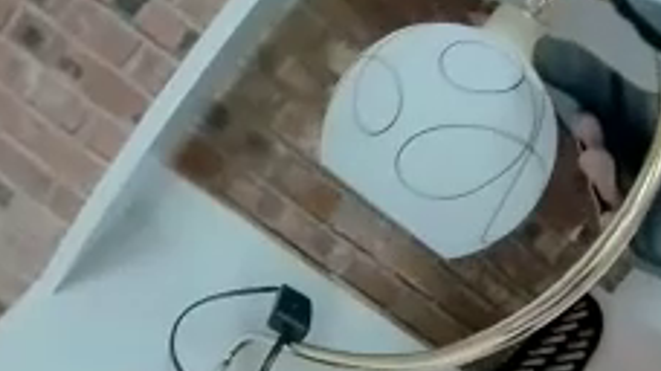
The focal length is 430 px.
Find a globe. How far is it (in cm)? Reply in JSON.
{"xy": [439, 134], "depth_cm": 19.7}
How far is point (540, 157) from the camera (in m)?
0.201
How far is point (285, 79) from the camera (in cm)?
60.3
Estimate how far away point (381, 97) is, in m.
0.210
